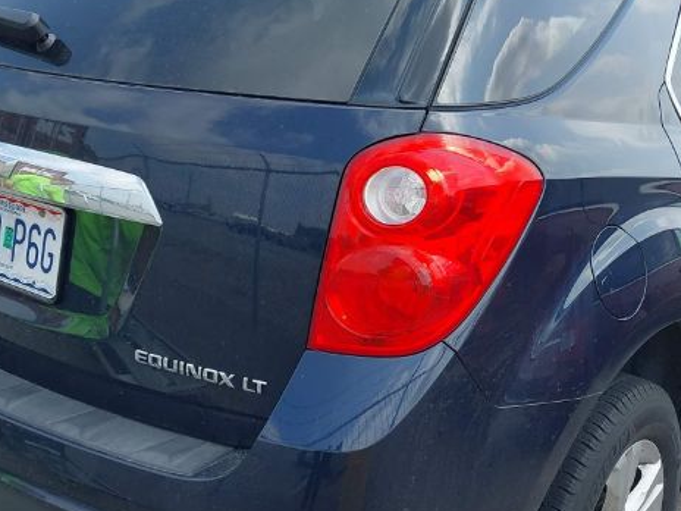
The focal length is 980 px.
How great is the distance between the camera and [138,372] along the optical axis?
182 centimetres

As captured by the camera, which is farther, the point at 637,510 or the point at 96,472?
the point at 637,510

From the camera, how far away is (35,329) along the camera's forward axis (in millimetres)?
1953

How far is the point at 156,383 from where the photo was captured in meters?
1.80

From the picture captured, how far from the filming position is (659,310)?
1998 millimetres

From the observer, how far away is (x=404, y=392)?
5.19 ft

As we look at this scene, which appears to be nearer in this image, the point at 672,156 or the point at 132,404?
the point at 132,404

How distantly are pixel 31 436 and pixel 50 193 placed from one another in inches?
17.5

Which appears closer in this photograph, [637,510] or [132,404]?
[132,404]

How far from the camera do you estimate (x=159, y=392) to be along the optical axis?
1799 mm

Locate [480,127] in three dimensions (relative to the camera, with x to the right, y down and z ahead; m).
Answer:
(0.24, -0.22, 1.70)

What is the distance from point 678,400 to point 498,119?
3.67 feet

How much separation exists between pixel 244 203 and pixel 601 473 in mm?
910

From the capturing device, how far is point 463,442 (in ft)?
5.37

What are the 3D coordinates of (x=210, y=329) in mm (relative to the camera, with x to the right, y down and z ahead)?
(-222, 128, 1724)

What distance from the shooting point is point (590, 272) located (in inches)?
70.9

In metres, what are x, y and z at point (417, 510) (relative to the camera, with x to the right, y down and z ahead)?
(0.13, 0.43, 1.63)

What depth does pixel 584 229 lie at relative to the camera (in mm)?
1807

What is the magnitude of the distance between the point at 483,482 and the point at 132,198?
0.79 meters

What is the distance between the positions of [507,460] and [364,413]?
11.8 inches

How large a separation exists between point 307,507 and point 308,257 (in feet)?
1.33
